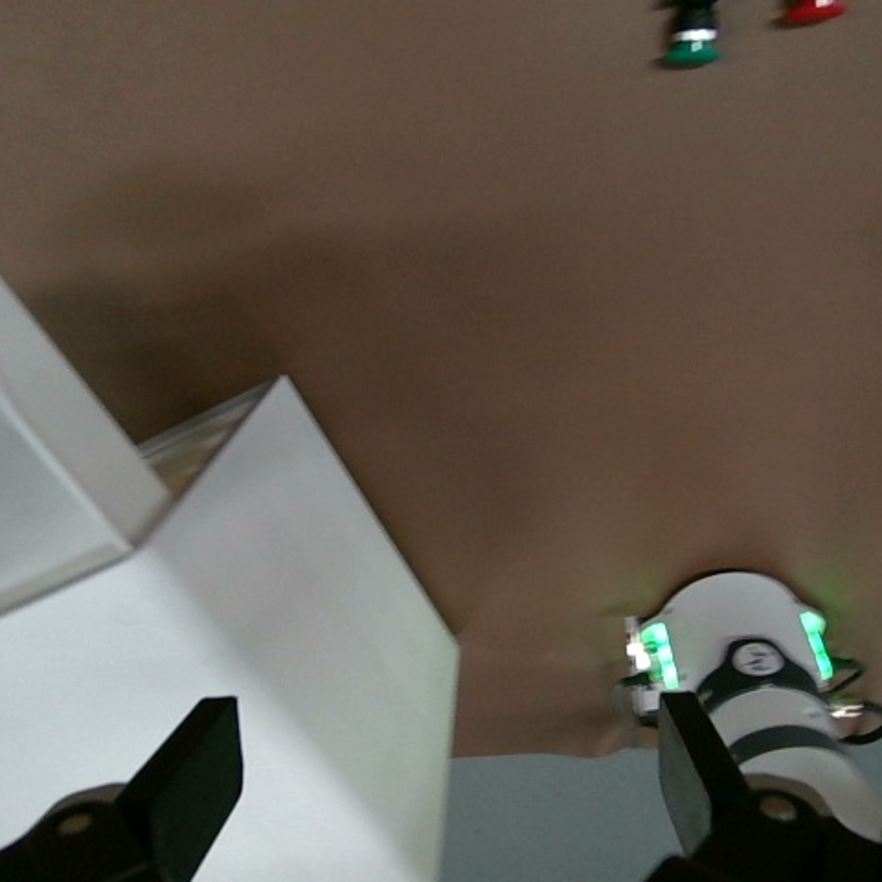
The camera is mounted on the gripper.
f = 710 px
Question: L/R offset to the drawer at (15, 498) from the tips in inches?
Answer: left 12.0 inches

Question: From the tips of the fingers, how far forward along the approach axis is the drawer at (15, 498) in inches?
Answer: 12.0 inches

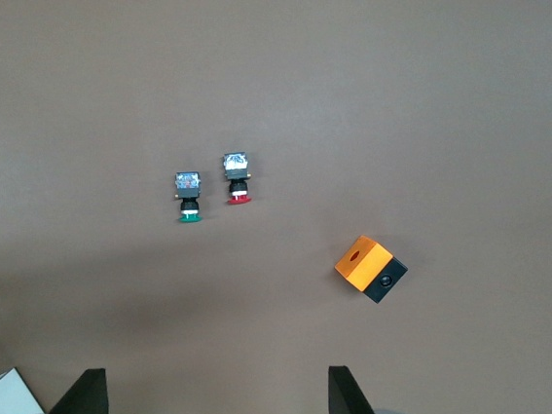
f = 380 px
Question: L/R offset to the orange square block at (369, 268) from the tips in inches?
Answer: right 8.0 inches

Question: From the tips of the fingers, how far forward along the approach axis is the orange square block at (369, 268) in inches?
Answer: 15.6 inches

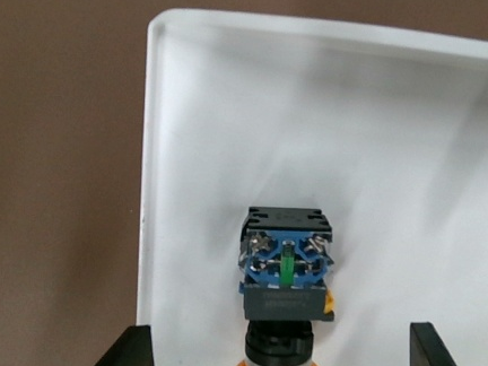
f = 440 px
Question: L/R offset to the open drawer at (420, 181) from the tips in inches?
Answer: right 2.4 inches

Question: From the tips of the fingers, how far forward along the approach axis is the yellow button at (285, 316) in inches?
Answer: 0.9 inches

